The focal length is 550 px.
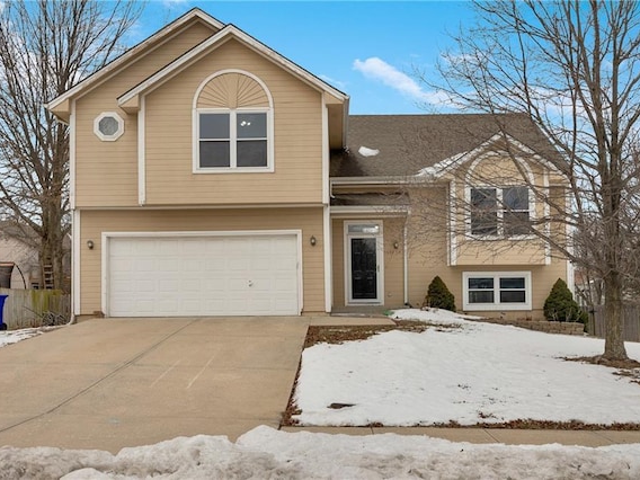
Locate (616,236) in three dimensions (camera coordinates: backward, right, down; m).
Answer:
(-8.14, 4.45, -0.06)

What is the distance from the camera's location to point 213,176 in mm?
13055

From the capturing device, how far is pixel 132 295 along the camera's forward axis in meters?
13.7

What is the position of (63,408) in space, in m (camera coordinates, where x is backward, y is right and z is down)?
(-6.72, -3.11, 2.04)

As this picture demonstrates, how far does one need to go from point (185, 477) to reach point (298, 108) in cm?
1029

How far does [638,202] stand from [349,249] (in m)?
8.74

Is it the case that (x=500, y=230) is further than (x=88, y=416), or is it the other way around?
(x=500, y=230)

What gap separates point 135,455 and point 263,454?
1062mm

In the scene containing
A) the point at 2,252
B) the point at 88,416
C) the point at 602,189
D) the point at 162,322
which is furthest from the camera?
the point at 2,252

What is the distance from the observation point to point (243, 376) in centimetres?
808

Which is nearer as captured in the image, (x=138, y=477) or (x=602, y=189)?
(x=138, y=477)

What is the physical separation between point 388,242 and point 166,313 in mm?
6346

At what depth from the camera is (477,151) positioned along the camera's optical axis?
9.42 metres

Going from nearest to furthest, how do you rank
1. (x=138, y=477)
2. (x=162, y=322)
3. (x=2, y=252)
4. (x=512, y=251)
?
(x=138, y=477) < (x=162, y=322) < (x=512, y=251) < (x=2, y=252)

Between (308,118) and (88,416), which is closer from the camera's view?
(88,416)

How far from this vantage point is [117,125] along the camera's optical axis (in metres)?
14.0

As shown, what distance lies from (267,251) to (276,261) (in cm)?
34

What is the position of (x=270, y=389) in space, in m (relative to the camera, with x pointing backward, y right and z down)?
(-7.46, -0.66, 2.02)

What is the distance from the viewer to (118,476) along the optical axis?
13.7ft

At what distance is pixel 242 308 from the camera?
533 inches

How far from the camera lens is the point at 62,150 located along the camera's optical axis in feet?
64.1

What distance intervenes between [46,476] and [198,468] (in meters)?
1.12

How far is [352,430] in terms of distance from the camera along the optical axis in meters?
5.79
